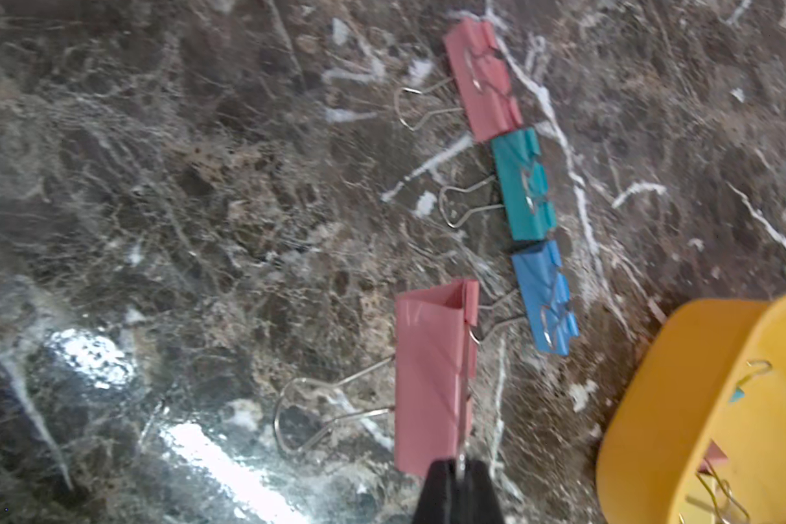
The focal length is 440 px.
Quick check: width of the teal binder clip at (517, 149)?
2.4 centimetres wide.
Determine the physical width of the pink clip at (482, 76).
Approximately 2.6 centimetres.
